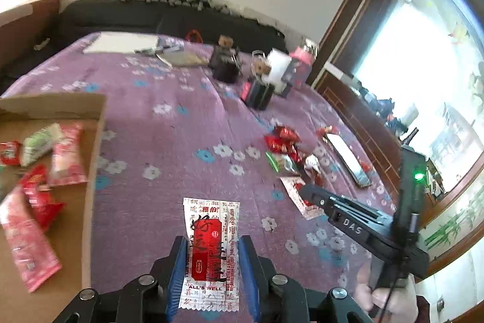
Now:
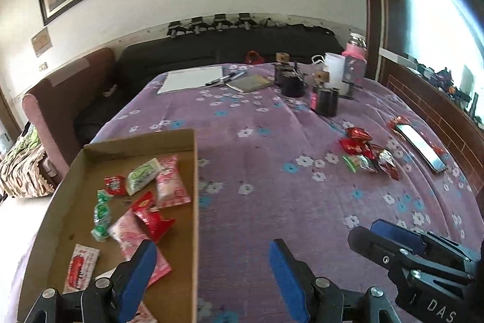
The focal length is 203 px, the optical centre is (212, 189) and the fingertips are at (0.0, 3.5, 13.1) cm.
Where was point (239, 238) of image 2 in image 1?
[136, 233]
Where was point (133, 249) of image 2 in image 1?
[18, 238]
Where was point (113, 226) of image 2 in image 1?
out of view
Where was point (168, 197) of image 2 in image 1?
[62, 173]
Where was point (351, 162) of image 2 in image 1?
[274, 161]
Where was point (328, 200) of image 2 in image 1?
[244, 198]
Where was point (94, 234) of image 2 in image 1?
out of view
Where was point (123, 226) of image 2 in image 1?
[9, 206]
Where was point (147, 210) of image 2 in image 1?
[37, 187]
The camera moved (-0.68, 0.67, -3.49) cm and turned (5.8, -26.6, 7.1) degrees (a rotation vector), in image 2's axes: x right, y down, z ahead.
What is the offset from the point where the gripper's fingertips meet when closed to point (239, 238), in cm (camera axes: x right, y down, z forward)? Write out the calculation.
Same point in image 1: (136, 233)
Lens distortion: small
Without the rotation = (136, 233) rotated by (-5.8, 26.6, -7.1) degrees = (240, 255)
Shift in y = 255 - 238 = 17 px
Pixels from centre = 255 - 189 = 66 px
Depth = (focal length * move down - pixels from centre * move ahead) / shift = (203 * 0.67 - 66 * (-3.49)) / 17 = (136.01 - (-230.34)) / 17 = 366.35 / 17 = 21.6 cm
Right of the camera ≈ 2.9 cm
Down from the camera ≈ 5.4 cm
Offset = (right, down, depth) - fingertips = (2.9, 5.4, 21.6) - (0.0, 3.5, 13.1) = (2.9, 1.9, 8.5) cm
Between the fingers? no
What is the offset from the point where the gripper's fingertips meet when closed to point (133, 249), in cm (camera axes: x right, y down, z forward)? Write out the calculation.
Same point in image 1: (18, 238)
Lens distortion: too large to triangulate
Depth by eye ≈ 18.4 cm
Right of the camera ≈ -7.9 cm
Down from the camera ≈ 5.9 cm
Offset = (right, down, depth) - fingertips = (-7.9, 5.9, 18.4) - (0.0, 3.5, 13.1) = (-7.9, 2.4, 5.3) cm
Between the fingers? no
